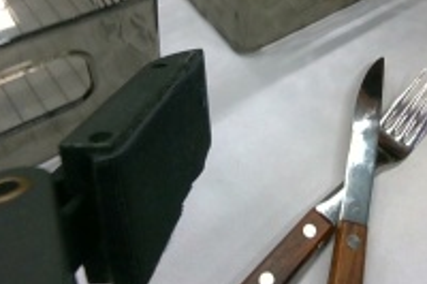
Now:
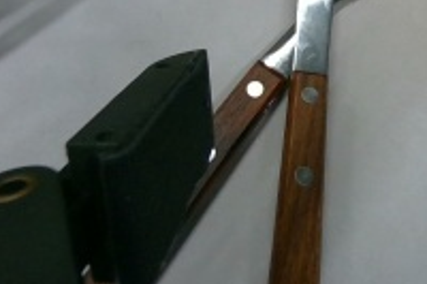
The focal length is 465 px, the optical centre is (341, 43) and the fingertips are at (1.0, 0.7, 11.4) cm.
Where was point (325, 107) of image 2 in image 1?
[364, 254]
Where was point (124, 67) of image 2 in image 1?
[206, 202]
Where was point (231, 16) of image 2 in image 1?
[293, 168]
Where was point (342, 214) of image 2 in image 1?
out of view
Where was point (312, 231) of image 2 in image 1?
out of view
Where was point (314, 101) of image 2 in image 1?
[356, 247]
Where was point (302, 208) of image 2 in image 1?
out of view
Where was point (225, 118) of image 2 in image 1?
[284, 252]
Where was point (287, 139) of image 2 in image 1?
[331, 278]
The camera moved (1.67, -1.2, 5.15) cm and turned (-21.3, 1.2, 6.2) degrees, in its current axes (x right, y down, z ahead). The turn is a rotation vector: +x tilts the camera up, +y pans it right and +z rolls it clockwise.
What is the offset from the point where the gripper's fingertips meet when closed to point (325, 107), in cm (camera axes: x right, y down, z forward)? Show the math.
Same point in image 1: (364, 254)
Lens distortion: small
Without the rotation = (364, 254) rotated by (21.3, -1.2, -6.2) degrees = (364, 66)
Shift in y = 66 - 107 = -41 px
Pixels from centre = 66 - 43 = 23 px
Depth = (focal length × move down - pixels from centre × move ahead) / shift = (465 × (-1.2) - 23 × 5.15) / (-41) = (-558 - 118.45) / (-41) = -676.45 / (-41) = 16.5 cm
Right of the camera = (x - centre x) × depth / focal length = (325 - 341) × 16.5 / 465 = -0.6 cm
Down from the camera = (y - centre y) × depth / focal length = (107 - 43) × 16.5 / 465 = 2.3 cm
From the fingertips = (right, down, depth) - fingertips = (-0.6, 2.3, 16.5) - (1.0, 0.7, 11.4) = (-1.6, 1.6, 5.1) cm
Would the fingertips close on that exact spot? no
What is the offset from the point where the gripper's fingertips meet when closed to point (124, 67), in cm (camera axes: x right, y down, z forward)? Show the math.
Same point in image 1: (206, 202)
Lens distortion: small
Without the rotation = (206, 202) rotated by (21.3, -1.2, -6.2) degrees = (211, 37)
Shift in x = 211 - 124 = 87 px
Pixels from centre = 211 - 341 = -130 px
Depth = (focal length × move right - pixels from centre × move ahead) / shift = (465 × 1.67 - (-130) × 5.15) / 87 = (776.55 - (-669.5)) / 87 = 1446.05 / 87 = 16.6 cm
Right of the camera = (x - centre x) × depth / focal length = (124 - 341) × 16.6 / 465 = -7.7 cm
Down from the camera = (y - centre y) × depth / focal length = (67 - 43) × 16.6 / 465 = 0.9 cm
From the fingertips = (right, down, depth) - fingertips = (-7.7, 0.9, 16.6) - (1.0, 0.7, 11.4) = (-8.7, 0.2, 5.2) cm
Would the fingertips close on that exact spot? no
